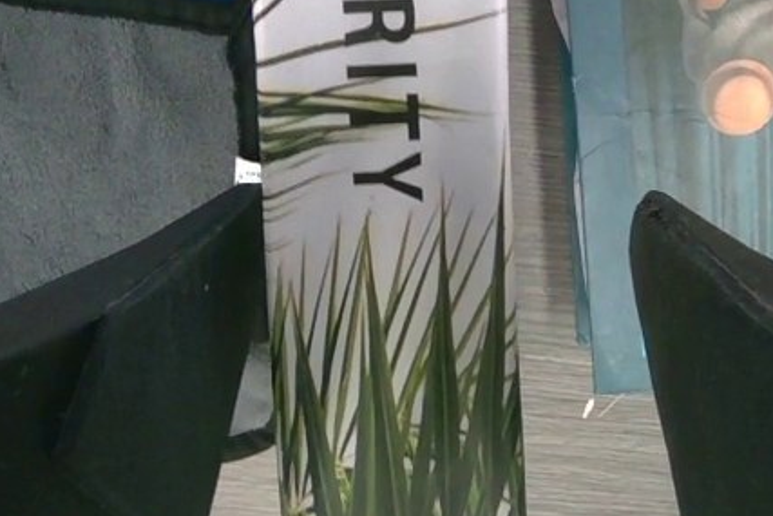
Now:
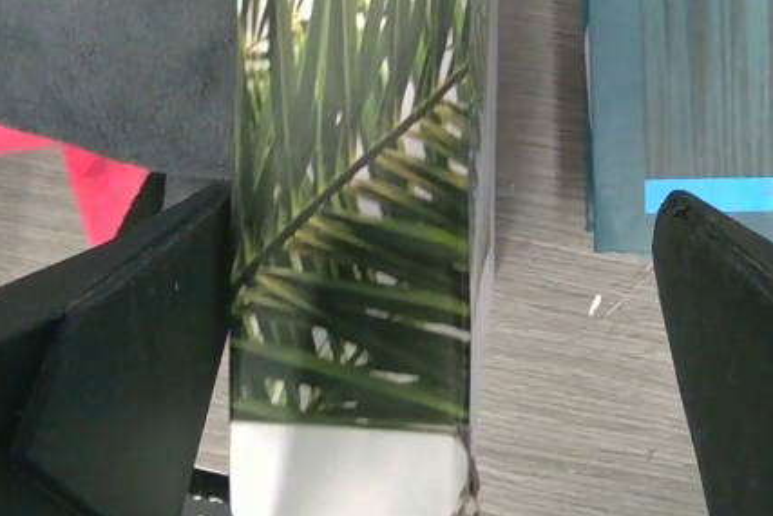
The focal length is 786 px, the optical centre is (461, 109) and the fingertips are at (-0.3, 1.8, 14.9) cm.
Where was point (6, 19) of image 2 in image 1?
out of view
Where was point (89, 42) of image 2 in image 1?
[57, 245]
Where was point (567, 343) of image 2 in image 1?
[563, 444]
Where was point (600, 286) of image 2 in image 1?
[592, 392]
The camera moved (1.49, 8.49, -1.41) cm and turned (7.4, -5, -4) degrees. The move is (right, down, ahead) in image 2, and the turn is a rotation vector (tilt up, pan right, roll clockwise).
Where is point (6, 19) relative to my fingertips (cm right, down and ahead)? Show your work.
In image 1: out of view, so can't triangulate
Estimated depth ≈ 24.8 cm
Right of the camera ≈ -14.5 cm
Down from the camera ≈ -2.9 cm
Offset = (right, down, depth) − fingertips = (-14.5, -2.9, 24.8) − (-0.3, 1.8, 14.9) = (-14.2, -4.7, 9.9) cm
Between the fingers? no
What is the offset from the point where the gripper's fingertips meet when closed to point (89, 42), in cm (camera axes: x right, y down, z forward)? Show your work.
In image 1: (57, 245)
Lens distortion: small
Without the rotation = (57, 245) rotated by (-7.4, 5, 4) degrees = (119, 318)
Parallax in y = 318 − 42 = 276 px
Pixels from centre = 318 − 109 = 209 px
Depth = (focal length × move down − pixels from centre × move ahead) / parallax = (786 × 8.49 − 209 × (-1.41)) / 276 = (6673.14 − (-294.69)) / 276 = 6967.83 / 276 = 25.2 cm
Right of the camera = (x − centre x) × depth / focal length = (89 − 461) × 25.2 / 786 = -11.9 cm
Down from the camera = (y − centre y) × depth / focal length = (42 − 109) × 25.2 / 786 = -2.1 cm
Offset = (right, down, depth) − fingertips = (-11.9, -2.1, 25.2) − (-0.3, 1.8, 14.9) = (-11.6, -3.9, 10.3) cm
Between the fingers? no
